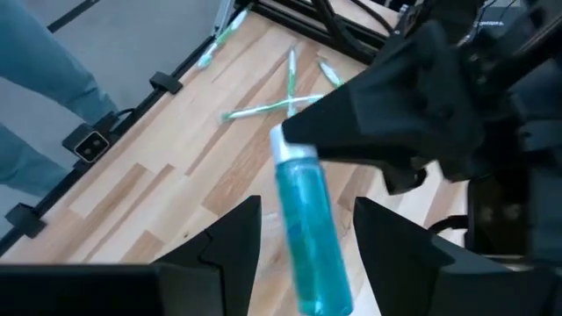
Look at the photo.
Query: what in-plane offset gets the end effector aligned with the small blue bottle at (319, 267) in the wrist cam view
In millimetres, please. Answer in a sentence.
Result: Aiming the tool tip at the small blue bottle without moving forward requires 5 mm to the right and 28 mm down.
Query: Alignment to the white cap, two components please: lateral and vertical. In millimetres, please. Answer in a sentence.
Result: To center the white cap on the tool axis, the gripper moves 8 mm to the left and 11 mm up.
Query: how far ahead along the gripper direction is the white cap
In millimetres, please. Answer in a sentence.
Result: Moving straight along its axis, the tool tip reaches the level of the white cap after 33 mm.
